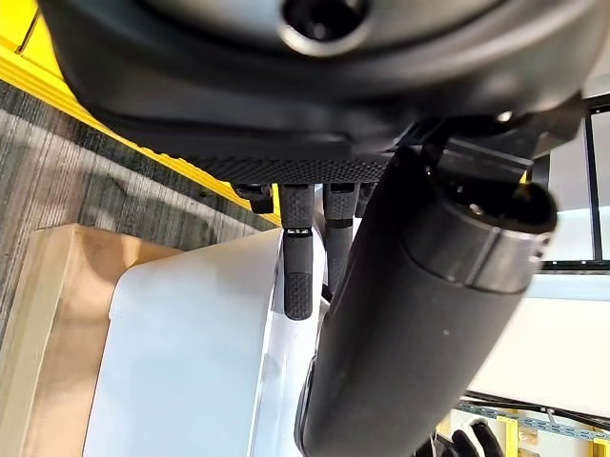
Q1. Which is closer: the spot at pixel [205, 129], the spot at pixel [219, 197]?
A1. The spot at pixel [205, 129].

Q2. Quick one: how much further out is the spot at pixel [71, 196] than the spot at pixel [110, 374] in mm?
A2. 127 millimeters.

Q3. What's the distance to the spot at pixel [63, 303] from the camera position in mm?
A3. 337 millimeters.

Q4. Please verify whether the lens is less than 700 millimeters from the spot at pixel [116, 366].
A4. Yep.

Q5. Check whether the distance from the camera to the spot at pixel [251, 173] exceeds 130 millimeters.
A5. Nope.

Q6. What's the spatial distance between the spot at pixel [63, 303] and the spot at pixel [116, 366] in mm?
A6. 103 millimeters.

